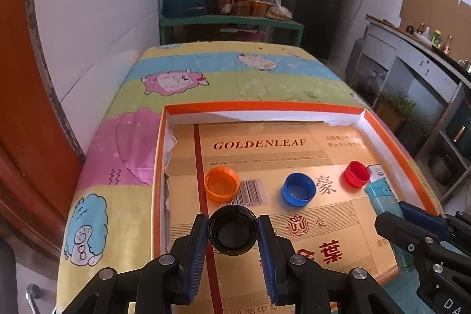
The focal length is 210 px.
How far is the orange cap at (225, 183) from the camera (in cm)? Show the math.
True size ≈ 3.2 cm
Opposite edges: (204, 185), (240, 183)
Size in pixels = √((240 − 204)² + (185 − 183)²) = 36 px
Depth = focal length × true size ÷ size in pixels = 210 × 3.2 ÷ 36 = 18.7 cm
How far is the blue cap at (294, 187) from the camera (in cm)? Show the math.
True size ≈ 3.1 cm
Opposite edges: (283, 182), (313, 197)
Size in pixels = √((313 − 283)² + (197 − 182)²) = 34 px
Depth = focal length × true size ÷ size in pixels = 210 × 3.1 ÷ 34 = 19.1 cm
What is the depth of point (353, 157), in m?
0.237
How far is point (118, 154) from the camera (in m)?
0.212
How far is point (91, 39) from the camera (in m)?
0.199
